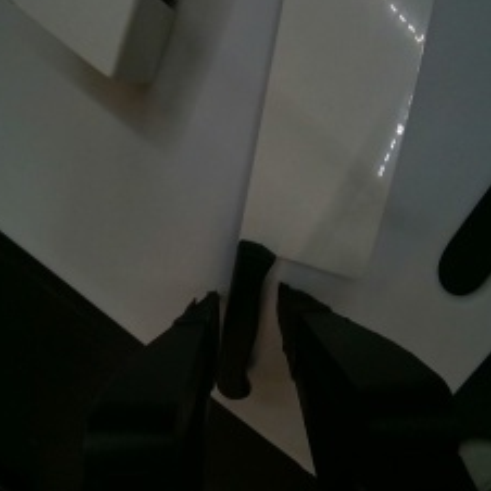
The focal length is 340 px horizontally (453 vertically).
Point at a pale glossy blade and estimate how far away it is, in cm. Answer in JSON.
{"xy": [333, 161], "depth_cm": 14.0}
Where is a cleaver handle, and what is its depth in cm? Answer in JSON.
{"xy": [242, 313], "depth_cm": 15.3}
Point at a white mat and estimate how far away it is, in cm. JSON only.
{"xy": [83, 183], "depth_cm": 15.4}
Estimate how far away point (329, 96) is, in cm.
13.4
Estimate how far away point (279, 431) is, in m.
0.176
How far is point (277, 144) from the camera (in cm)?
14.1
